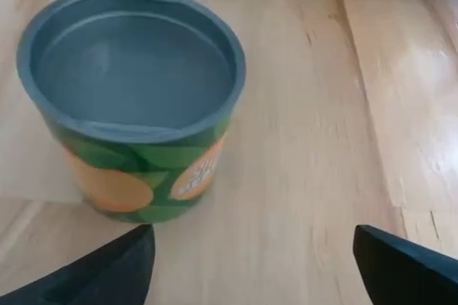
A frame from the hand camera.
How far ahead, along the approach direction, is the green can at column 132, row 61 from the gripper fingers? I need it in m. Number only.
0.021
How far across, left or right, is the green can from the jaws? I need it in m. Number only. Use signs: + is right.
-0.043
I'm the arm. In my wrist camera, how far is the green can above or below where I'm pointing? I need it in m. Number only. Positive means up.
+0.055
